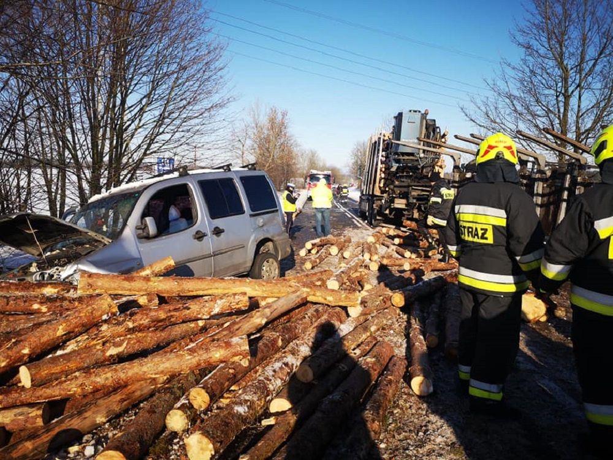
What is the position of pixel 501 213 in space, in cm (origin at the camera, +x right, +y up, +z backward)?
(164, 14, -316)

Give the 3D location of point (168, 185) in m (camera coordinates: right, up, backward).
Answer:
(-1.96, 0.63, -5.34)

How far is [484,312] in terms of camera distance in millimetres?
3229

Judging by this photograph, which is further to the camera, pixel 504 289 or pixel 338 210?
pixel 338 210

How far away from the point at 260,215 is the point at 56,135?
15.6 ft

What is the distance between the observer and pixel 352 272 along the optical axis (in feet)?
23.2

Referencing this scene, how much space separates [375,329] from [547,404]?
1853 mm

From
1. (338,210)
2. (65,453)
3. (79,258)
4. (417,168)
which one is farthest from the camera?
(338,210)

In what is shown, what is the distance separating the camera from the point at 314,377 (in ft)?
11.0

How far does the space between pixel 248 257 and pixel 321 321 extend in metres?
2.31

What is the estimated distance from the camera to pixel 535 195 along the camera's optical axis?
791cm

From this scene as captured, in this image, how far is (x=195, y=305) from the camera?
384cm

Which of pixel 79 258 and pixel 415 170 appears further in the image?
pixel 415 170

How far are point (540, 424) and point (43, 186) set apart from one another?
311 inches

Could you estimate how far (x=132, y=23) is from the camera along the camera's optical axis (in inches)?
340

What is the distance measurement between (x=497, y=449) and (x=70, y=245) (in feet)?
16.7

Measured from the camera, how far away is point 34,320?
11.6 feet

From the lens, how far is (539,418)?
3.29 m

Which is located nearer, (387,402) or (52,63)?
(387,402)

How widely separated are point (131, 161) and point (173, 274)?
5952mm

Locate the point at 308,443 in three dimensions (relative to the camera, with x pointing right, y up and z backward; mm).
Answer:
(11, -1484, -2600)

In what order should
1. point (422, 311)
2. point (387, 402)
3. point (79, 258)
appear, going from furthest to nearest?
point (422, 311) > point (79, 258) > point (387, 402)

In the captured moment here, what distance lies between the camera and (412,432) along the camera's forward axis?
3.14 meters
